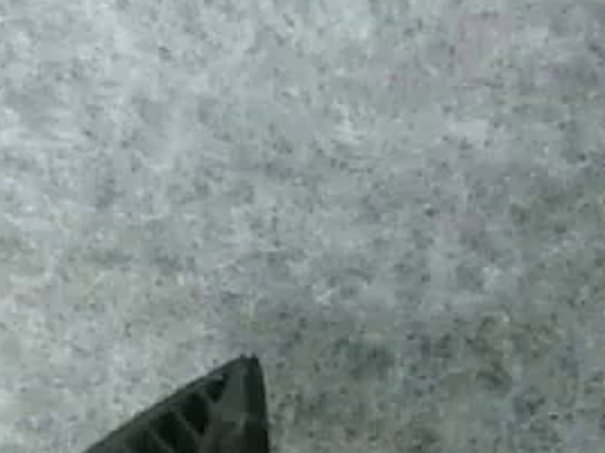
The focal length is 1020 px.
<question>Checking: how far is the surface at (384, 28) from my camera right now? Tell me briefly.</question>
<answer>0.142 metres or so.</answer>
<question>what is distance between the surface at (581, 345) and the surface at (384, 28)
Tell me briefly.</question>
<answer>Straight line: 0.052 metres.</answer>
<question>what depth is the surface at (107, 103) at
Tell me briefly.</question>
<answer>Depth: 0.138 metres.</answer>
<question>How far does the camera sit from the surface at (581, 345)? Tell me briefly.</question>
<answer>About 0.141 metres.</answer>
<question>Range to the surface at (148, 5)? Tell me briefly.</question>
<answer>About 0.139 metres.</answer>
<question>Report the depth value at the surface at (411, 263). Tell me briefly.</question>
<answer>I'd say 0.140 metres.</answer>
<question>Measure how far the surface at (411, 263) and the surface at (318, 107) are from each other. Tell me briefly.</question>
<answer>About 0.025 metres.</answer>
